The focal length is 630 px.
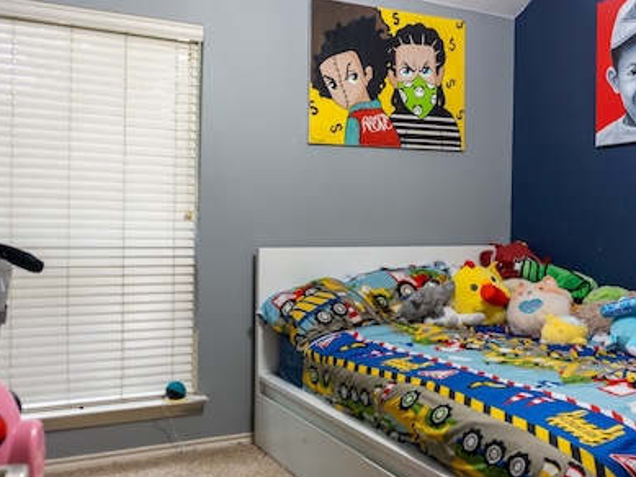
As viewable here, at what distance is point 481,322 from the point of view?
2.83 meters

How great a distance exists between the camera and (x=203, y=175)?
292 centimetres

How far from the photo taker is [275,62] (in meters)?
3.04

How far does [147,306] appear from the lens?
2.86 metres

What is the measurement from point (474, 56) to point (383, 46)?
613mm

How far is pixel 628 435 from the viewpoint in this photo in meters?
1.42

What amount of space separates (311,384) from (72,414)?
3.37ft

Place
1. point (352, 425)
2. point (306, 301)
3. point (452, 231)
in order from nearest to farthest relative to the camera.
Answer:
point (352, 425) → point (306, 301) → point (452, 231)

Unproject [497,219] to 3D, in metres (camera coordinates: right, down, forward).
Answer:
(1.05, -0.11, 3.65)

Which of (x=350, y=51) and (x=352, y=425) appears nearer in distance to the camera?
(x=352, y=425)

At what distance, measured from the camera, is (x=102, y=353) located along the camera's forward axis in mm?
2767

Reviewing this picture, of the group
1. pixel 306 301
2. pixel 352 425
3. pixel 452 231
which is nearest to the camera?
pixel 352 425

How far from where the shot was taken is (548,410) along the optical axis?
5.13 feet

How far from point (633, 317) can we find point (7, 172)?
2522 mm

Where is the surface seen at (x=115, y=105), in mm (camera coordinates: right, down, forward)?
(-889, -585, 2773)

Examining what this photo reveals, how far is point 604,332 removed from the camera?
252cm

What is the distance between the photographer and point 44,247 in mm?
2656

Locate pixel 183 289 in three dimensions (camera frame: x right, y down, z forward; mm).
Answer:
(-619, 238, 2930)

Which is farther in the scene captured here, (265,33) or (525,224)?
(525,224)

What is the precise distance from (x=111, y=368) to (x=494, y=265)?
194 centimetres

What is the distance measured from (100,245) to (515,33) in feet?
8.50

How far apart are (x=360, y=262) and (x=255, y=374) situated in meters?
0.76
